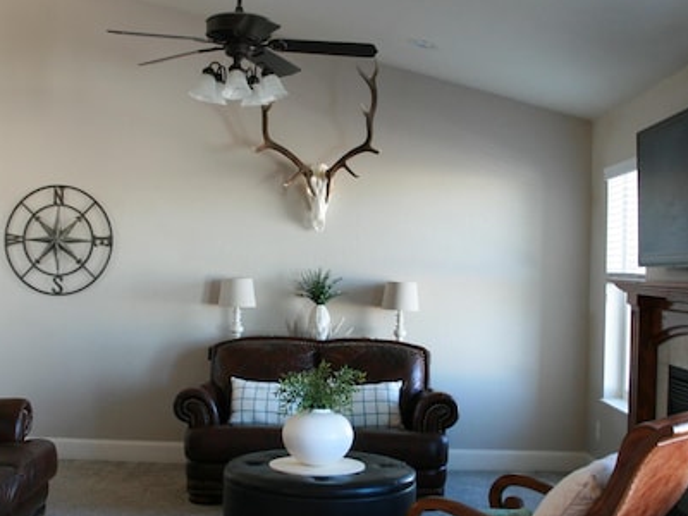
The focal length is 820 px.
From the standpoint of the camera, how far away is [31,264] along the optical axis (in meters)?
5.92

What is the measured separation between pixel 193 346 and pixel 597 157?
318 cm

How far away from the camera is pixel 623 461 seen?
261 centimetres

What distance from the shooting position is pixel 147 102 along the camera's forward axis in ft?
19.5

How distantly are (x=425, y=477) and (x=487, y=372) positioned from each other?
1344mm

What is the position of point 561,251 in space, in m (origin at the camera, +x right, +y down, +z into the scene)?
(1.57, -0.04, 5.95)

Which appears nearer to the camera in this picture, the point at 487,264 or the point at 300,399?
the point at 300,399

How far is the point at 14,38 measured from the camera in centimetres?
596

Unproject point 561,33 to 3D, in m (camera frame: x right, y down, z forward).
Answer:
(1.11, -1.15, 4.23)

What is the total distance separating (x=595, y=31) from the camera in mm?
4071

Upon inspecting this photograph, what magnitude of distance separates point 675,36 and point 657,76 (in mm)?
675

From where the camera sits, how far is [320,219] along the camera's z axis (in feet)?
19.2

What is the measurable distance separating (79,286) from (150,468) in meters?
1.42

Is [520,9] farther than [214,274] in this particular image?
No

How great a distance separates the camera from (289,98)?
5.96 m

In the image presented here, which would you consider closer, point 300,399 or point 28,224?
point 300,399

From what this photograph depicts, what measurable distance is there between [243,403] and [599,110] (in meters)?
3.06

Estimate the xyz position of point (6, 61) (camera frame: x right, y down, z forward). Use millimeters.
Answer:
(-2497, -1455, 5964)

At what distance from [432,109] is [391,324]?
158 cm

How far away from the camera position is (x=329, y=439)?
3.81 metres

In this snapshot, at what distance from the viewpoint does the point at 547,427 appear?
594 centimetres
